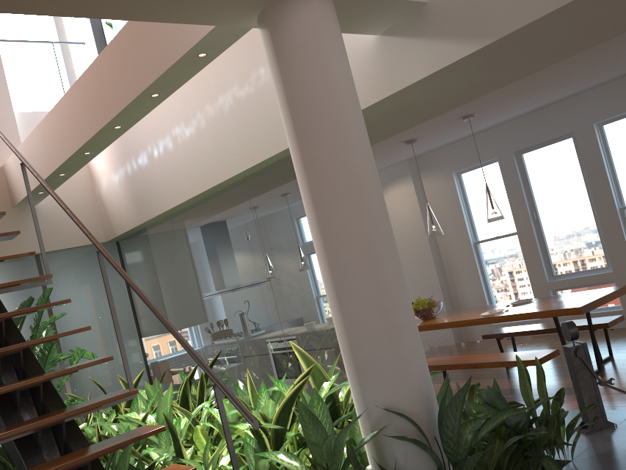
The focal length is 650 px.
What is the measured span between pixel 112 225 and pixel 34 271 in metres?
0.79

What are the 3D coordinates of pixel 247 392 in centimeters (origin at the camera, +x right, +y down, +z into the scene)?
(-47, 113, 467)

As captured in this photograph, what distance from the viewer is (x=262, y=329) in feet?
15.6

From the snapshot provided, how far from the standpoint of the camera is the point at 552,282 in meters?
8.00

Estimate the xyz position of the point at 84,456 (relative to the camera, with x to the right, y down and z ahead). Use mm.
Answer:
(-904, 876, 2585)

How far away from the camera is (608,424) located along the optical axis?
10.7 ft

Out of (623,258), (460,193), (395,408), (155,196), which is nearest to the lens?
(395,408)

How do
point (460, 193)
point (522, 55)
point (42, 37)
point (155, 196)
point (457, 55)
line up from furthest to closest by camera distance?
point (460, 193), point (42, 37), point (155, 196), point (522, 55), point (457, 55)

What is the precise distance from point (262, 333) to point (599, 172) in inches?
184

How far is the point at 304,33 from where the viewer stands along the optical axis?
255 cm

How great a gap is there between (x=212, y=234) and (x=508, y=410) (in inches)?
120

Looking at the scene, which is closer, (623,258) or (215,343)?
(215,343)

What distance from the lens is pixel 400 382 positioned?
8.13ft

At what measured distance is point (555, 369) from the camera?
6314 mm

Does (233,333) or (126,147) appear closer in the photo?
(233,333)

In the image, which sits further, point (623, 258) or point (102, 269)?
point (623, 258)

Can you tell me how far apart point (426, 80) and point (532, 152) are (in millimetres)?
5327

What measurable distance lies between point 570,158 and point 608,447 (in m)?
5.28

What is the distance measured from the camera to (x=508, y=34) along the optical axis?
274 cm

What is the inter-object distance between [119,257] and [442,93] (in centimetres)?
403

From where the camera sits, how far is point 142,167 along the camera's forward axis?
547 centimetres

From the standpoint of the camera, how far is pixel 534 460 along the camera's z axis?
9.32 ft

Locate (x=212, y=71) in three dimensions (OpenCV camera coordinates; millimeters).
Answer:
(-684, -1112, 4445)
